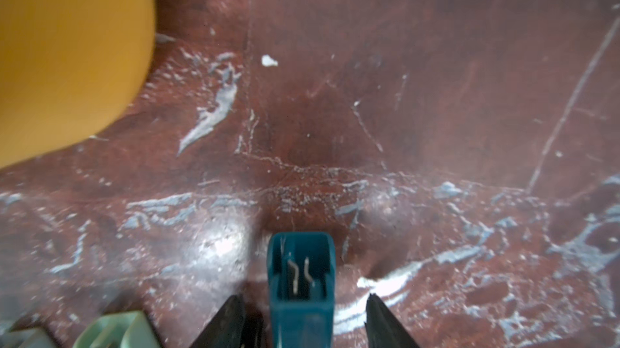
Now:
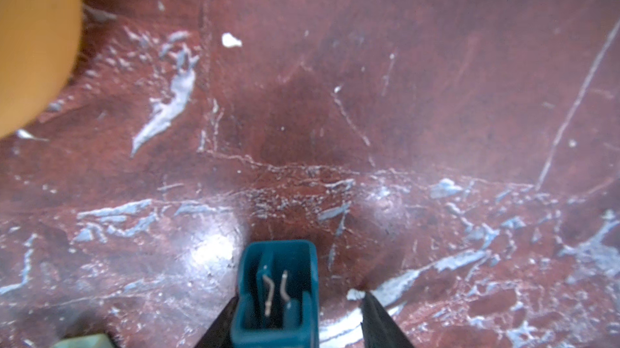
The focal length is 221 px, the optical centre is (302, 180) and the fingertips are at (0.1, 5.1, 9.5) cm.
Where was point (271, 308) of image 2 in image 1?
[298, 286]
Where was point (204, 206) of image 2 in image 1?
[237, 200]
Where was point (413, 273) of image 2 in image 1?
[416, 264]
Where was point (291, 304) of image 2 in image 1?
[315, 283]
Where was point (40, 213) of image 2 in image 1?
[95, 202]
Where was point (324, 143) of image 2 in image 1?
[343, 148]
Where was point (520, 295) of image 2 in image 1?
[512, 288]
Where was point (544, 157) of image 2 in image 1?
[534, 165]
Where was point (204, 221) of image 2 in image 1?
[236, 213]
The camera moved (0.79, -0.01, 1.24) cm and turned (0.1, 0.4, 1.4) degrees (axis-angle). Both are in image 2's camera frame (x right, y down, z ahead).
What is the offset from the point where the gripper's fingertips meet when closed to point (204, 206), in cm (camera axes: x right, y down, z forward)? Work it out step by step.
In image 1: (237, 200)
Lens distortion: small
With the camera's turn undone = (237, 200) rotated by (-0.1, -0.4, -1.4) degrees = (236, 202)
Shift in x = 236 - 204 = 32 px
Pixels from centre = 236 - 302 = -66 px
Depth = (focal length × move right - pixels from centre × move ahead) / shift = (221 × 0.79 - (-66) × 1.24) / 32 = (174.59 - (-81.84)) / 32 = 256.43 / 32 = 8.0 cm
Right of the camera = (x - centre x) × depth / focal length = (204 - 302) × 8.0 / 221 = -3.5 cm
Down from the camera = (y - centre y) × depth / focal length = (206 - 180) × 8.0 / 221 = 0.9 cm
Offset = (right, down, depth) - fingertips = (-3.5, 0.9, 8.0) - (0.1, 5.1, 9.5) = (-3.6, -4.2, -1.5) cm
Is that point where the fingertips would close? no
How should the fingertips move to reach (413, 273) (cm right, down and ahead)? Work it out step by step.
In image 1: (416, 264)
Lens distortion: small, but non-square pixels can throw off triangulation
Estimated depth ≈ 9.3 cm
Right of the camera ≈ 4.7 cm
Down from the camera ≈ 3.6 cm
Offset = (right, down, depth) - fingertips = (4.7, 3.6, 9.3) - (0.1, 5.1, 9.5) = (4.6, -1.5, -0.2) cm
Is that point where the fingertips would close? maybe
